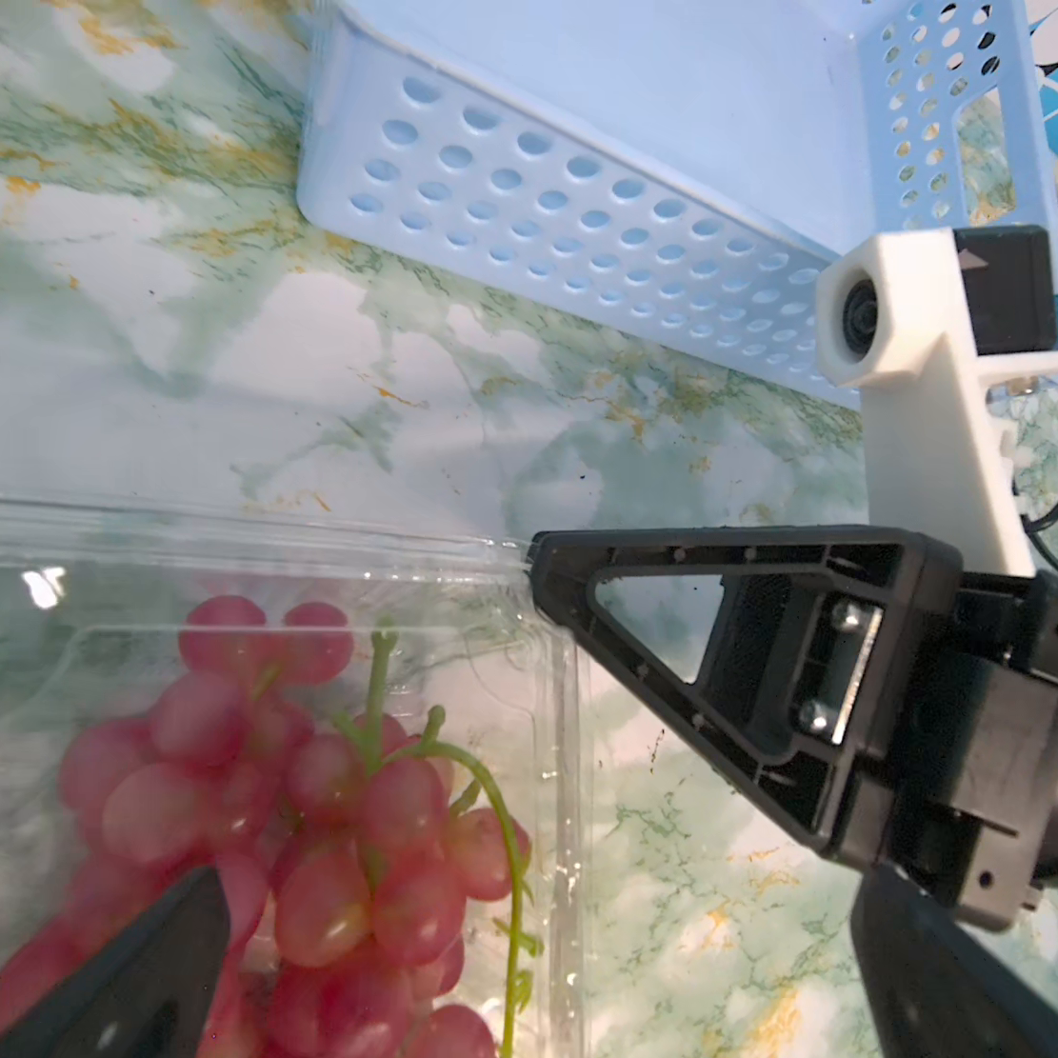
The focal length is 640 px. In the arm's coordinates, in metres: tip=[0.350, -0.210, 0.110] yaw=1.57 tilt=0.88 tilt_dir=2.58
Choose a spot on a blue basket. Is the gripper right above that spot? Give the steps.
Blue basket: pixel (633, 160)
Where the gripper would land: (332, 809)
Offset right in the picture ~ 0.039 m
Offset up in the picture ~ 0.150 m
Picture right, in the arm's axes = (cos(yaw), sin(yaw)) = (cos(1.57), sin(1.57)) = (0.001, 1.000)
Picture up, in the arm's axes = (-sin(yaw), cos(yaw)) = (-1.000, 0.001)
Move = offset right * picture right + offset up * picture up = 0.039 * (0.001, 1.000) + 0.150 * (-1.000, 0.001) = (-0.150, 0.039) m
Goal = tip + move = (0.350, -0.210) + (-0.150, 0.039) = (0.200, -0.171) m
Length of the move = sqrt((-0.150)**2 + 0.039**2) = 0.155 m
Lined up (within 0.02 m)? 0.155 >= 0.02, so no
